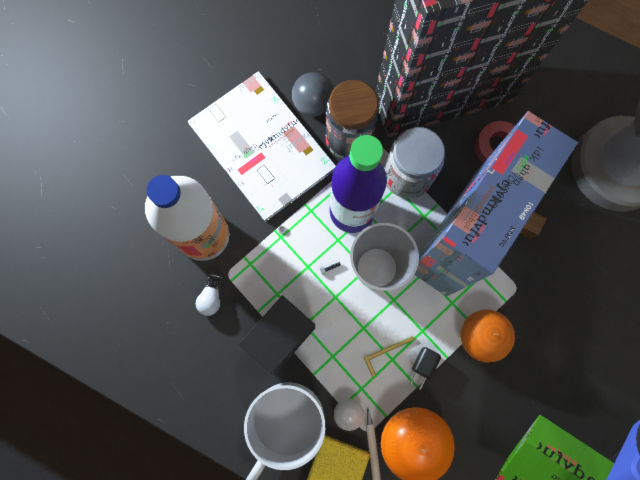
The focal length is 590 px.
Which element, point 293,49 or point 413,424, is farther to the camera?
point 293,49

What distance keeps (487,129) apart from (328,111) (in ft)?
0.747

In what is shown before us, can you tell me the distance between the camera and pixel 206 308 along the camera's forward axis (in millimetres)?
729

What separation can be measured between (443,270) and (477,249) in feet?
0.328

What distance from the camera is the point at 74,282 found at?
763mm

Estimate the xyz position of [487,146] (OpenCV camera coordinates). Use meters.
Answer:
(0.221, -0.123, 0.782)

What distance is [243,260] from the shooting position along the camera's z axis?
0.769 m

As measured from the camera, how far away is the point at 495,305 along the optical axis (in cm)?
75.9

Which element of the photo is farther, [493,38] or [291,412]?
[291,412]

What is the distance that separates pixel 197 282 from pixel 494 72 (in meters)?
0.445

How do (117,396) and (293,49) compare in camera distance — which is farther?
(293,49)

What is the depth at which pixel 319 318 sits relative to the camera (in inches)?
29.71

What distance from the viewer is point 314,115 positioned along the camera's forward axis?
78.3 cm

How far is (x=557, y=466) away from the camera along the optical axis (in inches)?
22.95

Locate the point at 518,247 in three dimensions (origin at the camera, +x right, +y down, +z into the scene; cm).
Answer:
(25.9, 1.0, 77.5)

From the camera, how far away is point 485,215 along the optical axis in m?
0.569

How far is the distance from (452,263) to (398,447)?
216 mm
